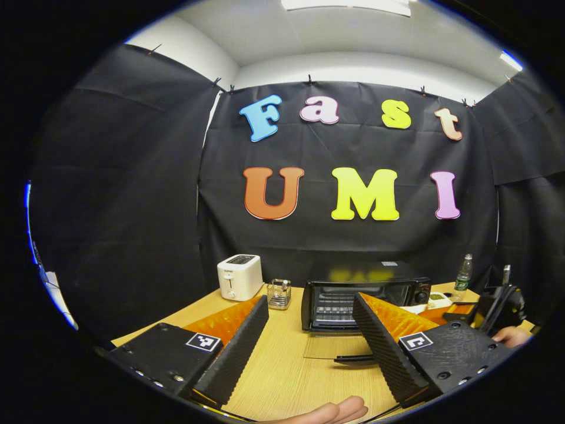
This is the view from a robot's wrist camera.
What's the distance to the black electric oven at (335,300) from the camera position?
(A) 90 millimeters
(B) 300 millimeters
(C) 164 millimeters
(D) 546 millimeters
(D)
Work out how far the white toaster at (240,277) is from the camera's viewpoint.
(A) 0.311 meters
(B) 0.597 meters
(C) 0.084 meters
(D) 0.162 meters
(B)
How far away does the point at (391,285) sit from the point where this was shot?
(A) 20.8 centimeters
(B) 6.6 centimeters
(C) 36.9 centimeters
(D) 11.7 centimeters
(C)
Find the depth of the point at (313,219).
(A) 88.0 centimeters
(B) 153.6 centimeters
(A)
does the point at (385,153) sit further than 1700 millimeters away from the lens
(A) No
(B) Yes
(A)
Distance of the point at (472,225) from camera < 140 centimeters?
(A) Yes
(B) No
(A)
